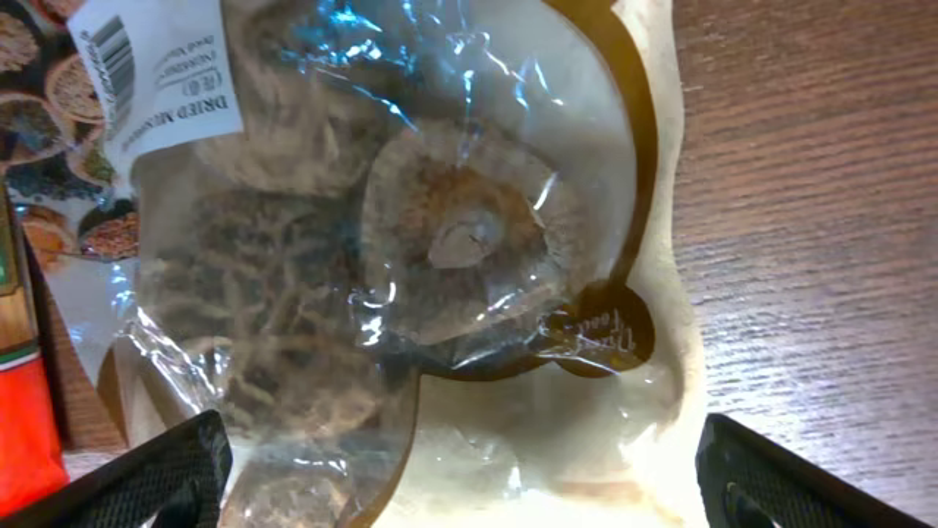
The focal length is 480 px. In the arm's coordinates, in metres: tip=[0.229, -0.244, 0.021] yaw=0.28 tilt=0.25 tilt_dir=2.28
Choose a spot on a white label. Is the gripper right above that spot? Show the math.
White label: pixel (148, 41)
Where the gripper would land: (464, 432)
Offset right in the image ~ -0.064 m
Offset up in the image ~ 0.077 m
Image right, in the arm's axes = (cos(yaw), sin(yaw)) = (cos(0.28), sin(0.28)) = (0.961, 0.276)
Image up, in the arm's axes = (-sin(yaw), cos(yaw)) = (-0.276, 0.961)
Move = offset right * image right + offset up * image up = -0.064 * (0.961, 0.276) + 0.077 * (-0.276, 0.961) = (-0.083, 0.056) m
New position = tip + move = (0.229, -0.244) + (-0.083, 0.056) = (0.146, -0.188) m
Distance to move = sqrt((-0.083)**2 + 0.056**2) = 0.100 m
Lined up (within 0.02 m)? 0.100 >= 0.02, so no
